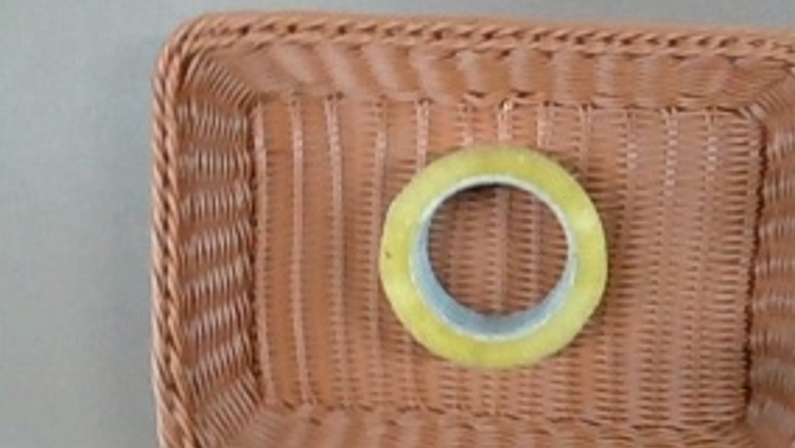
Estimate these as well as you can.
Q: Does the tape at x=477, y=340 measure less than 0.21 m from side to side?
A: yes
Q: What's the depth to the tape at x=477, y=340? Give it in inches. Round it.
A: 22 in
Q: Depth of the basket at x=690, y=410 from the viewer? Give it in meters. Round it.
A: 0.59 m
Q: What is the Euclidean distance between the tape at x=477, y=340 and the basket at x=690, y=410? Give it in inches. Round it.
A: 5 in
